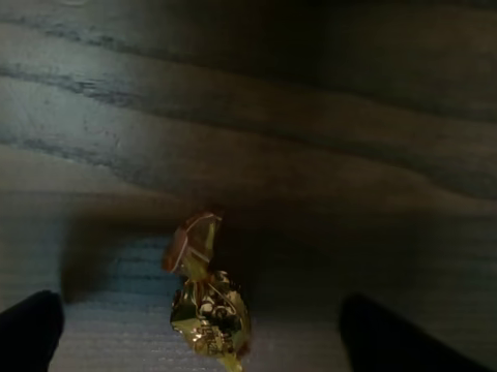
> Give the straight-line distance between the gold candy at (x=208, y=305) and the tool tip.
1.3 centimeters.
